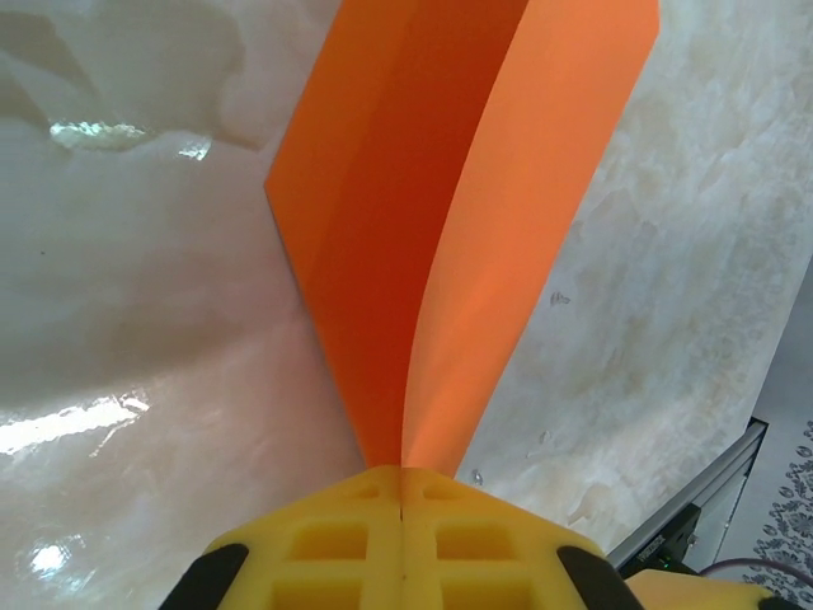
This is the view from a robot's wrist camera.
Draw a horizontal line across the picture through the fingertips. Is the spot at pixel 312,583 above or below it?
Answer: below
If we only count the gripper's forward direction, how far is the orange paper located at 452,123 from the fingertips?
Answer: 2.4 centimeters
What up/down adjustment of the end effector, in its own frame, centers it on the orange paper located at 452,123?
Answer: up: 6.3 centimeters
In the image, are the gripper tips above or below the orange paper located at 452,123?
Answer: below
